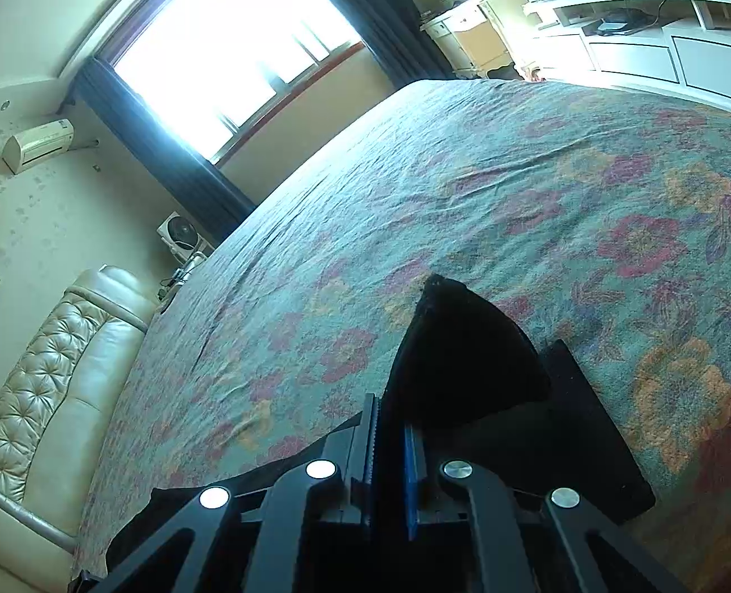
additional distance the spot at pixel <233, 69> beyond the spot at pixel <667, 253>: 2.392m
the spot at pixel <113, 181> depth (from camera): 2.627m
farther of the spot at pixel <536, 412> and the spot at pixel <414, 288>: the spot at pixel <414, 288>
